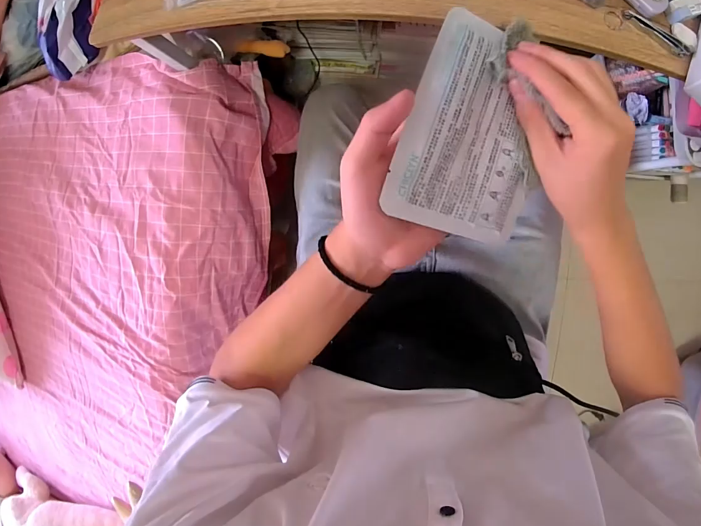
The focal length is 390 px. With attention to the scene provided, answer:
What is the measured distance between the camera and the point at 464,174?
0.25m

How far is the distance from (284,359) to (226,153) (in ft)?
1.09

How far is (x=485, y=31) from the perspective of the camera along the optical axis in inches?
8.50

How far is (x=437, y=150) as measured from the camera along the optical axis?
0.23 metres

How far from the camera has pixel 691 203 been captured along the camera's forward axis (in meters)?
0.97

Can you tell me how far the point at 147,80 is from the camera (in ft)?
1.53

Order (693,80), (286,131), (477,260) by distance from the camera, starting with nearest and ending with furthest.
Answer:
1. (693,80)
2. (477,260)
3. (286,131)

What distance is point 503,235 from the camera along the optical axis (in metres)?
0.26

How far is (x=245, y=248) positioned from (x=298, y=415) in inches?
11.44

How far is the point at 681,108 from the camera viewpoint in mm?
344

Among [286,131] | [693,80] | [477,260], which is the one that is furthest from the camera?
[286,131]

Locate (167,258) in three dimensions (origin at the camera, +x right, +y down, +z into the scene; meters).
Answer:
(-0.266, -0.002, 0.510)

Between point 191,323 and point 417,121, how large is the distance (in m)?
0.46

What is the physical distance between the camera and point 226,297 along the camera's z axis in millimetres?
588

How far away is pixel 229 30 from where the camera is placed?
1.806ft

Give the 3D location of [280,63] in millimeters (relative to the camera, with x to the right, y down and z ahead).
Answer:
(-181, -456, 806)

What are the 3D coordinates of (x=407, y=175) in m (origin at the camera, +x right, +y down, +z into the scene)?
(0.035, -0.055, 0.237)

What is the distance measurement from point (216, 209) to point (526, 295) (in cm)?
42.8

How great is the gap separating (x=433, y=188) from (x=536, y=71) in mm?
104

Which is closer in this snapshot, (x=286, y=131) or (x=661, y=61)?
(x=661, y=61)

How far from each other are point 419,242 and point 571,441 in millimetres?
208
